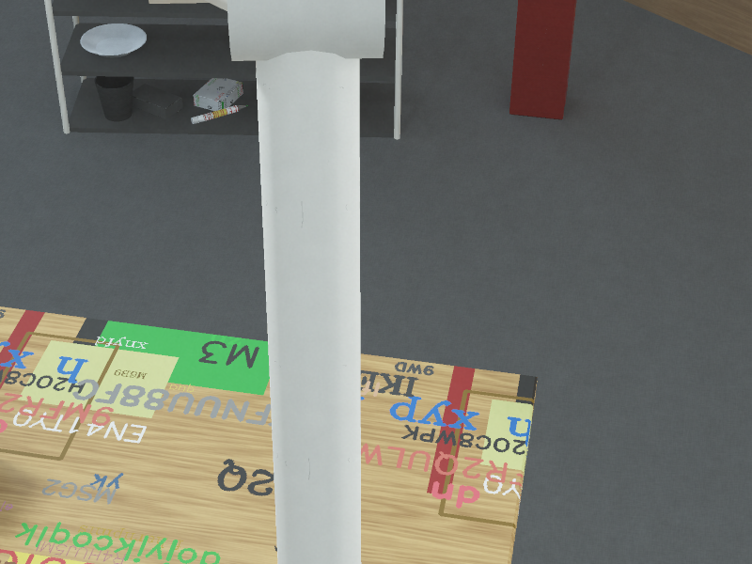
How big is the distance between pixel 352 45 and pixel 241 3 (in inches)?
1.74

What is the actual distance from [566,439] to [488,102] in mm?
1077

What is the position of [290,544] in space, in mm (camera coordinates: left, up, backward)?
(40, -122, -665)

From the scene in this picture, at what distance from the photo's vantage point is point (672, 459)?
7.695 feet

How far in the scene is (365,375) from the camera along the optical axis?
1.220m

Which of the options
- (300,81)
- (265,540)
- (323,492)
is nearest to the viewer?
(300,81)

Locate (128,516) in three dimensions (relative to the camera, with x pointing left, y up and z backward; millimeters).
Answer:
(189, -179, -1091)

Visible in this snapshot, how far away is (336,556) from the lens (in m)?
0.666

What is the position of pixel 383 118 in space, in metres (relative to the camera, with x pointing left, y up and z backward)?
(-0.016, 0.359, -3.145)

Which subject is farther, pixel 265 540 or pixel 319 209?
pixel 265 540

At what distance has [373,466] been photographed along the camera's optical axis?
3.724 feet

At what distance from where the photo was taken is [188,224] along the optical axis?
2847 mm

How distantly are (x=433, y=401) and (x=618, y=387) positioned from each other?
134.1 cm

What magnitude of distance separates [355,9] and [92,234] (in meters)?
2.363

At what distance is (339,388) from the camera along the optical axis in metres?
0.618

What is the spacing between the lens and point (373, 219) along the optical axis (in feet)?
9.403

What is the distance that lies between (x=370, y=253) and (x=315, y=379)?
2.169 metres

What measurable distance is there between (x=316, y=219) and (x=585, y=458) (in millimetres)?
1840

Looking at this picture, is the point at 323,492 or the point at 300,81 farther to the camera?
the point at 323,492

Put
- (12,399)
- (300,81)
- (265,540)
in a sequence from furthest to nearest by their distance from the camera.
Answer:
1. (12,399)
2. (265,540)
3. (300,81)

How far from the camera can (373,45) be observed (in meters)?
0.531

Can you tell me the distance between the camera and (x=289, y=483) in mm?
646
